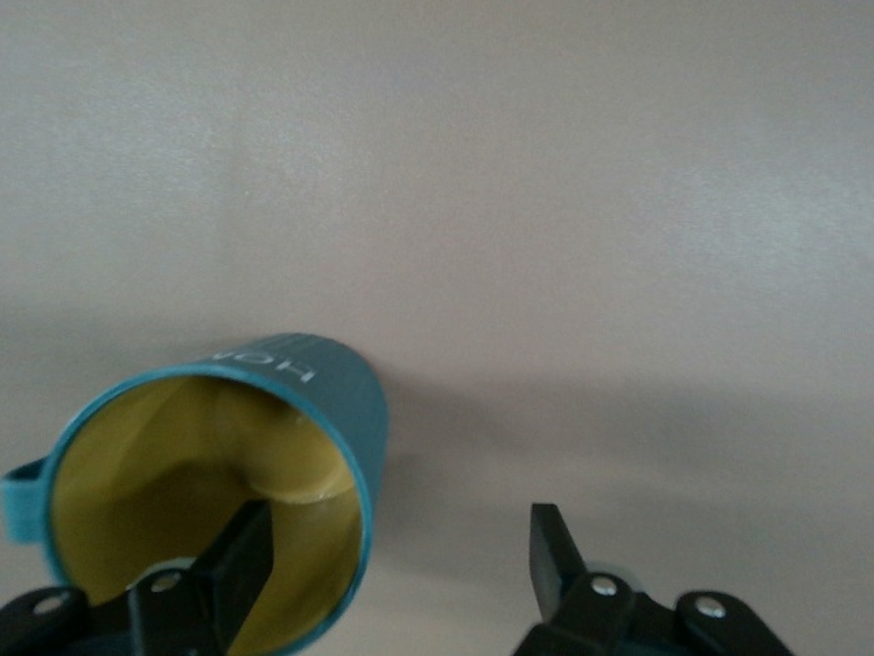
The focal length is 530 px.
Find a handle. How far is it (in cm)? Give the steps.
Location: (22, 485)
Edges: (20, 543), (23, 465)
Size in the image = √((23 - 20)² + (543 - 465)²) = 78 px
Actual size ≈ 2.1 cm
Distance from the camera = focal length × actual size / size in the image = 530 × 2.1 / 78 = 14.3 cm
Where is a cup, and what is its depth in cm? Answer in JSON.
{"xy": [277, 417], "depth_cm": 22.2}
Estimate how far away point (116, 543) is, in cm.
14.9
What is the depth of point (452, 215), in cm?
21.5
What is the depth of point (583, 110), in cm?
21.1
